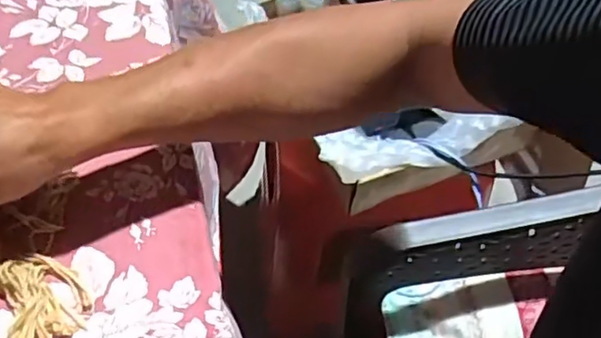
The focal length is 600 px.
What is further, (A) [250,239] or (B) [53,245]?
(A) [250,239]

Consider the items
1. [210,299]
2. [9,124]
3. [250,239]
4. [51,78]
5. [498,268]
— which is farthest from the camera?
[250,239]

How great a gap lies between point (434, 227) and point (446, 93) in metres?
0.20

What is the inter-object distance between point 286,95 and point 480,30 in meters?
0.12

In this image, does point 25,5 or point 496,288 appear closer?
point 25,5

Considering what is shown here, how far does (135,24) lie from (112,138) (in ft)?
0.69

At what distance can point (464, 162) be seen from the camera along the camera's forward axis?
0.69 metres

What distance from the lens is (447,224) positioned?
0.57m

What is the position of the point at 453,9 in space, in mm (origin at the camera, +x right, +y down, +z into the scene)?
(93, -96, 382)

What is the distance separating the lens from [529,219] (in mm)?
567

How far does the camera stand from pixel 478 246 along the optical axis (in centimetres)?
57.6

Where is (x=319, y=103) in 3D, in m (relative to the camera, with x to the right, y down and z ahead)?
(0.011, -0.042, 0.391)

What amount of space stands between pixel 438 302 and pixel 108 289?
15.86 inches

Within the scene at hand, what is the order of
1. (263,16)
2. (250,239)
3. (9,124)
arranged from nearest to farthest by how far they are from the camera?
(9,124)
(263,16)
(250,239)

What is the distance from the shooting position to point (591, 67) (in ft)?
0.95

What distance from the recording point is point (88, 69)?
19.83 inches

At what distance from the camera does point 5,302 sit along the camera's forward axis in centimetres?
38.6

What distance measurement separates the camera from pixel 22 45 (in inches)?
20.34

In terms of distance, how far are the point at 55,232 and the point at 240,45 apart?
0.18 metres

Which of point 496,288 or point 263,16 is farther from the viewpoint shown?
point 263,16

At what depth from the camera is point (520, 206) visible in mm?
570

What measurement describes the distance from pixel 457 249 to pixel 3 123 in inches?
16.09

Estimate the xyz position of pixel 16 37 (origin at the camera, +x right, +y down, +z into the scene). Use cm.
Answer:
(-24.8, -11.4, 52.1)
